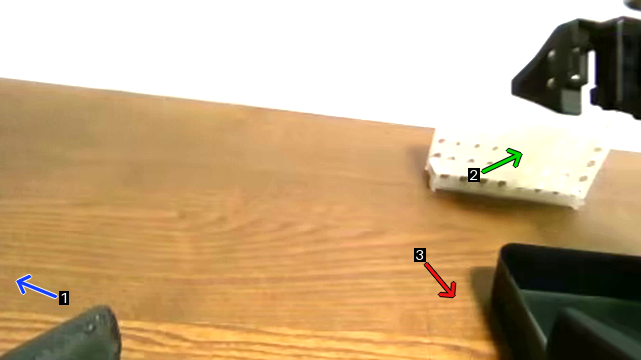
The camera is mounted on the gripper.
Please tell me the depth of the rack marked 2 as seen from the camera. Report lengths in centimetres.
Its depth is about 47.1 centimetres.

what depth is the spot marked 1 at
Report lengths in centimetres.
Close to 31.6 centimetres.

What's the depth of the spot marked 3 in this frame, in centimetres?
About 35.8 centimetres from the camera.

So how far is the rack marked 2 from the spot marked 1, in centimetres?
My estimate is 46.8 centimetres.

